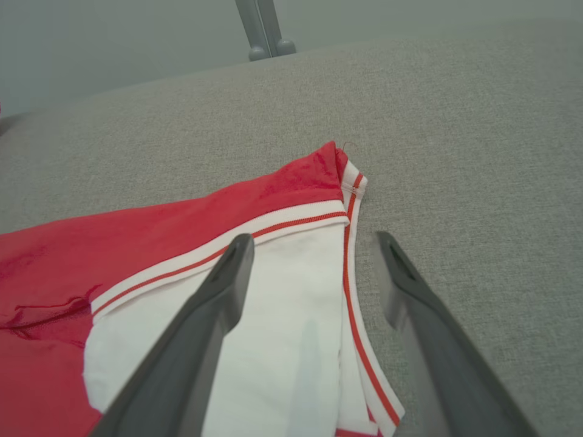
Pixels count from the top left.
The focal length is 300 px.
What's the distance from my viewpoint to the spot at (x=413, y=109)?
Roughly 24.9 centimetres from the viewpoint.
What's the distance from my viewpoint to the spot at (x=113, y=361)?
Roughly 17.6 centimetres from the viewpoint.
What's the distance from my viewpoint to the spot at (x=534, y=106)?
Roughly 23.0 centimetres from the viewpoint.
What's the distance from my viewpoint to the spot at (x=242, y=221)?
Roughly 20.7 centimetres from the viewpoint.
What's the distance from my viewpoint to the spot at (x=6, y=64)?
Roughly 65.8 centimetres from the viewpoint.
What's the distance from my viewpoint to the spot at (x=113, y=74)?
Roughly 69.0 centimetres from the viewpoint.
